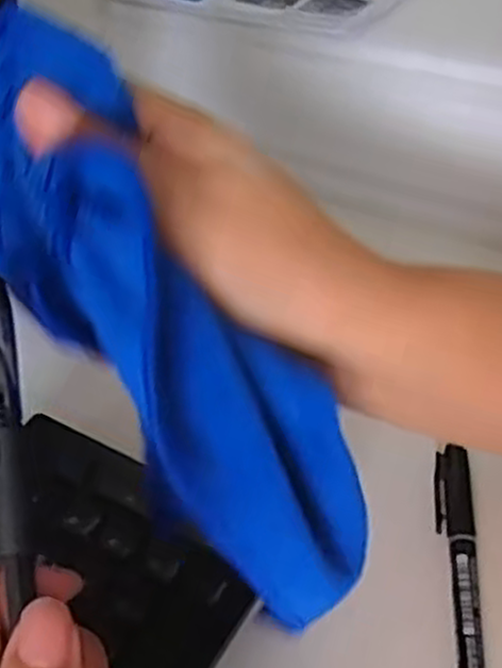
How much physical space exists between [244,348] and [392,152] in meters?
0.26

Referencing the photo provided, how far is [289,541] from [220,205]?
0.308ft

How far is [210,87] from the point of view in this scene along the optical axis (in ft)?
1.62

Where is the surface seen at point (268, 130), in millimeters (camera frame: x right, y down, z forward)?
(10, -119, 487)

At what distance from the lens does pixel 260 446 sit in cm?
21.7

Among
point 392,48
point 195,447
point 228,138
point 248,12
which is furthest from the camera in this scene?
point 248,12

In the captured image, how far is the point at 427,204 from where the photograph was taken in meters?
0.47

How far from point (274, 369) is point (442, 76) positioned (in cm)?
25.0

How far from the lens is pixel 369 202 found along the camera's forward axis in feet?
1.61

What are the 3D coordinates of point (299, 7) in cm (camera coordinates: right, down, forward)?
(2.8, -18.5, 47.4)

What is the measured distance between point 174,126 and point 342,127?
0.23 metres

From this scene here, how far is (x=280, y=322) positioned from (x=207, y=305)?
2.5 cm

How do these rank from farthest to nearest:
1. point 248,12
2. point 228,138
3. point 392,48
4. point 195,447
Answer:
point 248,12
point 392,48
point 228,138
point 195,447

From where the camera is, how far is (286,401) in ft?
0.75

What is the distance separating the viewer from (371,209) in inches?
19.43

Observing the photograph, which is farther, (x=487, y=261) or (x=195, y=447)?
(x=487, y=261)

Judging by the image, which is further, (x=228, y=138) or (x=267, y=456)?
(x=228, y=138)

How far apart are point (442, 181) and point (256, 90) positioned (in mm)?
118

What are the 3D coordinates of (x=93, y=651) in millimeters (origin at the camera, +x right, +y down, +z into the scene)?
(-39, 79, 206)

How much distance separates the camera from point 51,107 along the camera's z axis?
228mm

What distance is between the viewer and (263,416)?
22.0 cm

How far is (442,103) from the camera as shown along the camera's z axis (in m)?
0.42

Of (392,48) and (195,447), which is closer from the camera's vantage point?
(195,447)
